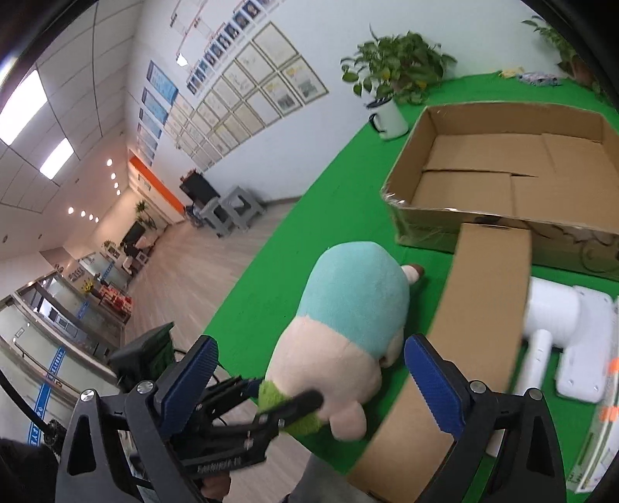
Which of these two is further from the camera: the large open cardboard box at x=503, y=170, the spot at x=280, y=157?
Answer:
the spot at x=280, y=157
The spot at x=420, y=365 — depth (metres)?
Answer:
~0.093 metres
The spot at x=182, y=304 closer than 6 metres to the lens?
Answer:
yes
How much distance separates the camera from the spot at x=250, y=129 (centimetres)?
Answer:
~205.1 centimetres
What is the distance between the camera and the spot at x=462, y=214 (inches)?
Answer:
~8.9 inches
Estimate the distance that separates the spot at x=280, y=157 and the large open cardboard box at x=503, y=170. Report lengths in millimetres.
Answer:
~2218 millimetres
